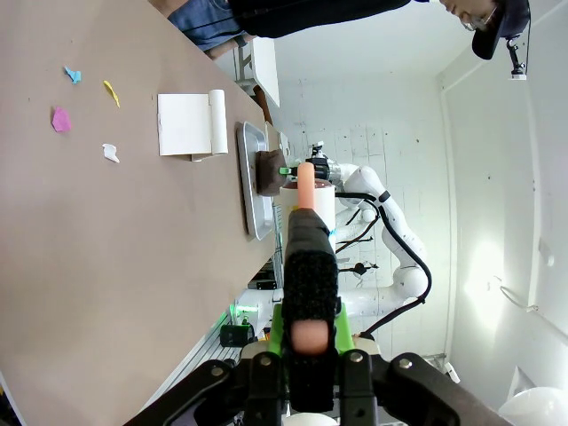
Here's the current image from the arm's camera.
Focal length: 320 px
Which is farther out, the counter at pixel [106, 266] or the spot at [237, 334]? I think the spot at [237, 334].
From the camera, how far is the rough black rod at pixel [310, 257]? The depth is 104 mm.
What's the z-distance of the spot at [153, 374] from the camera? About 392 mm from the camera.
For this image, determine the depth of the spot at [139, 167]. Approximately 420 mm.
How far does the camera sit from the spot at [243, 334]? Around 1029 mm.
